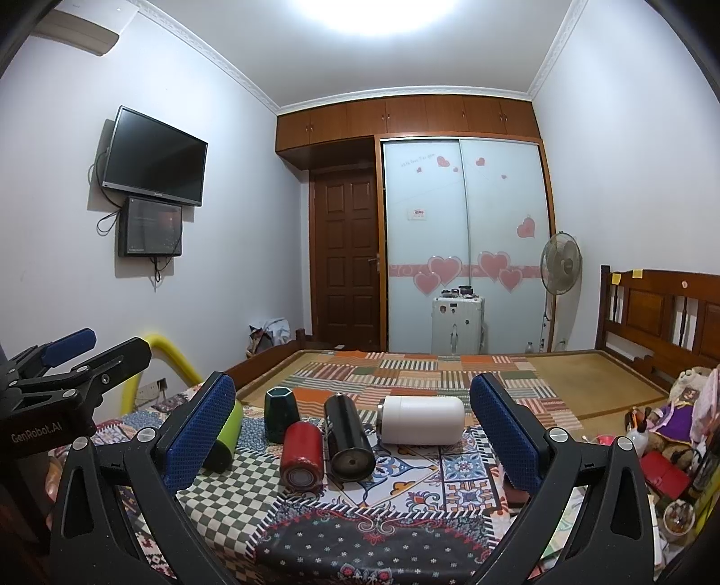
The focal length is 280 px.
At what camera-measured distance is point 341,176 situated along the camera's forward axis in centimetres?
301.7

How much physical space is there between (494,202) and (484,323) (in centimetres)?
104.5

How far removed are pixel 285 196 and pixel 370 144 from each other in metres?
1.045

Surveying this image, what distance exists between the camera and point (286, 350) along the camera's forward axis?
1.526 metres

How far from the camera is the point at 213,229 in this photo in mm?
1731

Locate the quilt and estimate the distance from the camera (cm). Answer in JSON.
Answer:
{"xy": [450, 477], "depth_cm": 32.5}

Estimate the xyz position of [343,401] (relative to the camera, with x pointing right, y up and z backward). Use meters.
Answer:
(-0.015, -0.190, -0.490)

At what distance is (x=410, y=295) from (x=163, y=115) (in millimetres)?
2312

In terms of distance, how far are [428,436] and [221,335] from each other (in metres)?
1.775

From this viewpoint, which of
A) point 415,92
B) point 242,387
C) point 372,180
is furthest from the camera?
point 372,180

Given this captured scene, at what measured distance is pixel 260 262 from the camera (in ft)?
7.721

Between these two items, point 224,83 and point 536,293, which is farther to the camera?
point 536,293

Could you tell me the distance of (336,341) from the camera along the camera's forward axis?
125.95 inches

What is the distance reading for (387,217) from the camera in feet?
7.678

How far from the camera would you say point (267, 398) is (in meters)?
0.454

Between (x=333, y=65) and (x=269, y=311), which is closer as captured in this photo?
(x=333, y=65)

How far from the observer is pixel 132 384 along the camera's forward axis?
1.023m

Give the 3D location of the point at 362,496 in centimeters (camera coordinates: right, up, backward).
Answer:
(1.5, -26.3, -30.2)
